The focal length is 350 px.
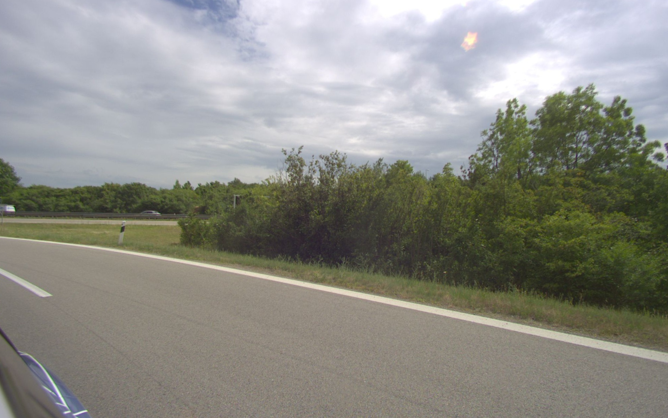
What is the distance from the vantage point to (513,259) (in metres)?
9.91

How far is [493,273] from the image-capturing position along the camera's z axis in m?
10.5

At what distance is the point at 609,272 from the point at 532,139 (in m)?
7.34

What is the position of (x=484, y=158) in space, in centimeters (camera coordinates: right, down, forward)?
(795, -257, 1860)

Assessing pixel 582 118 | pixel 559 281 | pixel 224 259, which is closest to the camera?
pixel 559 281

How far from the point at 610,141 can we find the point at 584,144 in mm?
1718

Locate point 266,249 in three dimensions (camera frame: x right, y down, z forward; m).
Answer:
(-3.14, 1.84, 16.25)

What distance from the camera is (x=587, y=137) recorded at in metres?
15.1

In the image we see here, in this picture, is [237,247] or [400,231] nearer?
[400,231]

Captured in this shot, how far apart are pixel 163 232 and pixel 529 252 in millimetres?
32464

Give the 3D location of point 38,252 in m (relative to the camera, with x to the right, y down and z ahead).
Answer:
(-11.05, 1.60, 12.99)

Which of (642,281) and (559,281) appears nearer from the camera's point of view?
(642,281)

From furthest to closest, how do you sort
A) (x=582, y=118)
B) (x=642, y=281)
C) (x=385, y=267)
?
(x=582, y=118) > (x=385, y=267) > (x=642, y=281)

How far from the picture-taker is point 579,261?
8946 mm

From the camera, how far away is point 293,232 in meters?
14.5

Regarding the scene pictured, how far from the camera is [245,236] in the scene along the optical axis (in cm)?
1685

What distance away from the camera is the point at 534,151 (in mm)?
14358

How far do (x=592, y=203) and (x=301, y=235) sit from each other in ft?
35.4

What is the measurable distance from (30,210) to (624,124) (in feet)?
251

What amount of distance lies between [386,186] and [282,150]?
16.5 feet

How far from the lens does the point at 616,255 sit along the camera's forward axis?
8.35m

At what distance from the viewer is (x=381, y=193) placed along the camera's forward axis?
13127 millimetres

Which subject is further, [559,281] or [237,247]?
[237,247]
